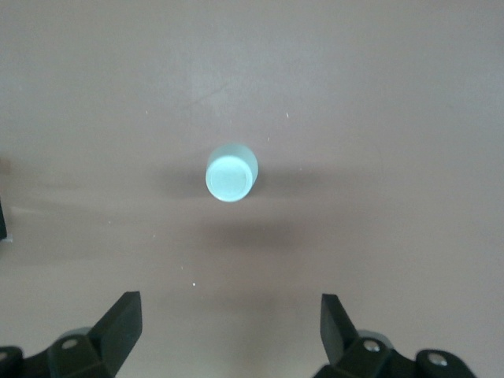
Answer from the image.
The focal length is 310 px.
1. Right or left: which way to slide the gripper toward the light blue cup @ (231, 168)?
Left, I think.
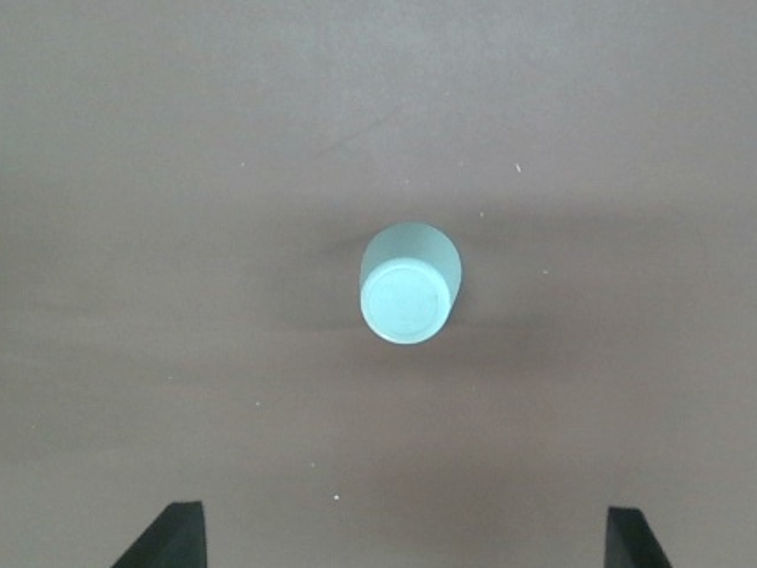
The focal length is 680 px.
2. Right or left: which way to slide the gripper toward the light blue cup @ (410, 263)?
Left, I think.
